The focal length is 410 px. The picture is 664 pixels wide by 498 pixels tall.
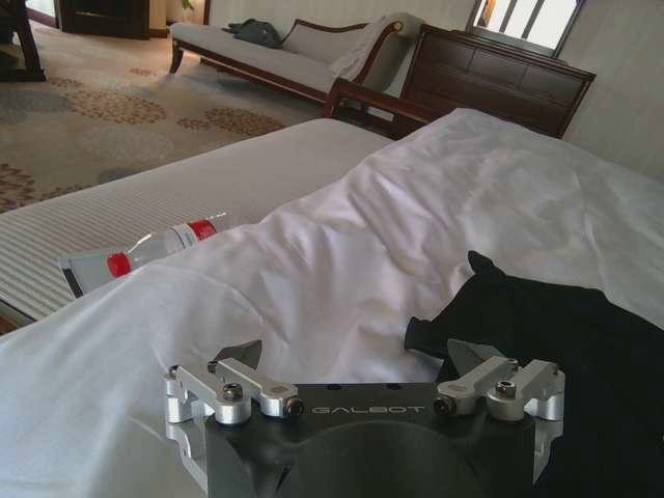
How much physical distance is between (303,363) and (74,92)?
2.733 metres

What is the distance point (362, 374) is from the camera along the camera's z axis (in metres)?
0.311

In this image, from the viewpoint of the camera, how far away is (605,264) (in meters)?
0.582

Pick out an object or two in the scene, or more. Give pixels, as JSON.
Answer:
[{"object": "red-capped clear plastic bottle", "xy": [156, 244]}]

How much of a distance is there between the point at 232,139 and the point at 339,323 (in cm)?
226.8

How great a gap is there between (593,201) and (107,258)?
0.907 meters

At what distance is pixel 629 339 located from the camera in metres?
0.431

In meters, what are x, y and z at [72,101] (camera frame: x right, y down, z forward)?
(-1.446, -0.845, 2.252)

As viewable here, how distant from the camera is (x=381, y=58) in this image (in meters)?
2.749

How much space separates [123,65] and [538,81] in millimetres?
2986

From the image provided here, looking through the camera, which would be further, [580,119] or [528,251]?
[580,119]

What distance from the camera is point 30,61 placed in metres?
2.281

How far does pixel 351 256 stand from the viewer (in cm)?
43.6

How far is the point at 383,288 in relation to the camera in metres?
0.411

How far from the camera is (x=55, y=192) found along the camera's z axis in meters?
1.500

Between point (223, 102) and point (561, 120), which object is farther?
point (223, 102)

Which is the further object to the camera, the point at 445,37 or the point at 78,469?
the point at 445,37

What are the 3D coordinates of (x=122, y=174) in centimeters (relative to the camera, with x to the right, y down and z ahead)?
(-89.4, -33.5, 173.3)
